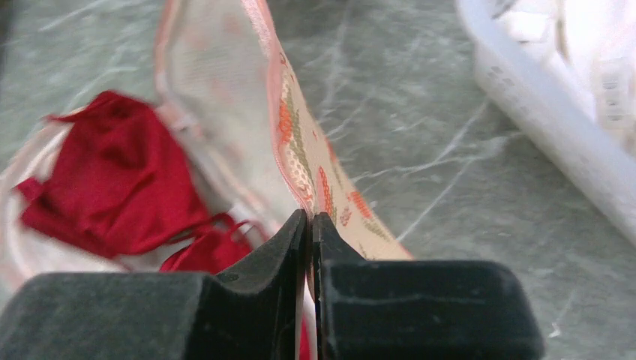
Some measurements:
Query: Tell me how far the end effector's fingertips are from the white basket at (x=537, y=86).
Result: About 5.2 inches.
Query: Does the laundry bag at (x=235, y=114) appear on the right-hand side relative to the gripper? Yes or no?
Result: No.
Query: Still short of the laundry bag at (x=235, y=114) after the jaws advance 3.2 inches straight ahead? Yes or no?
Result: Yes.
